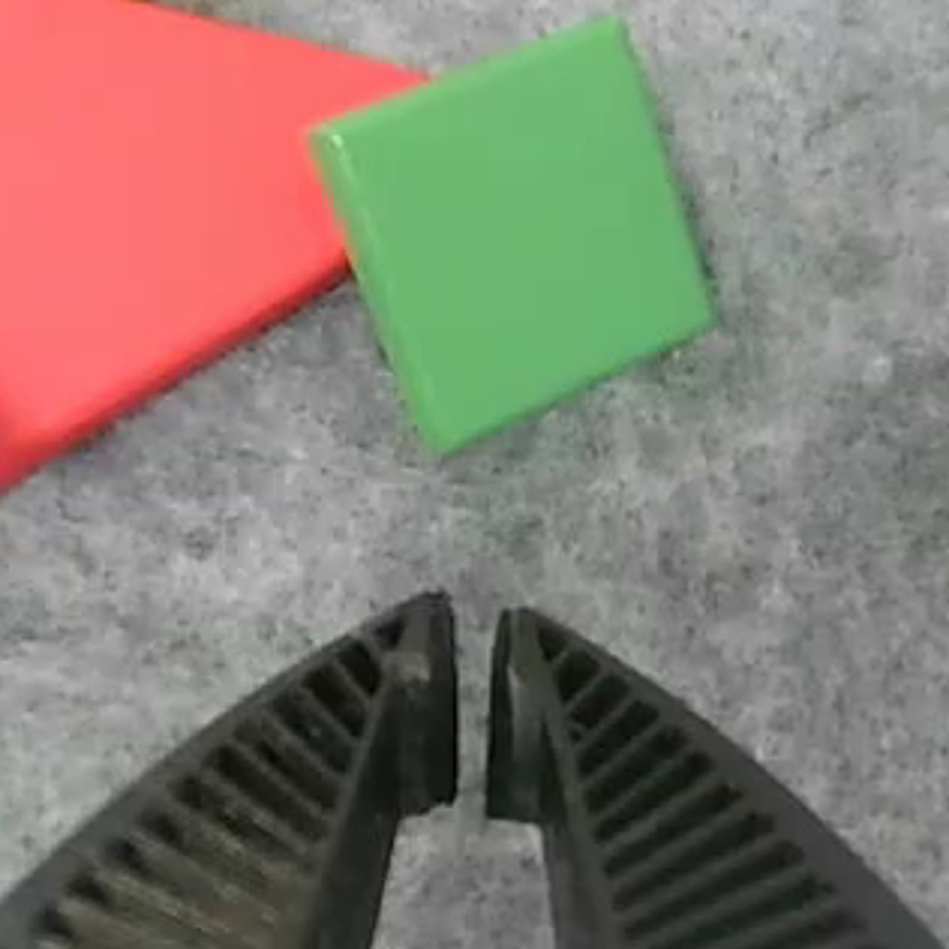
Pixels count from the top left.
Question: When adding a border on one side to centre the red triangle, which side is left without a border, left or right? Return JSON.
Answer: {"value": "right"}

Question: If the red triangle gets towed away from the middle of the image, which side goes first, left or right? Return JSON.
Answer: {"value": "left"}

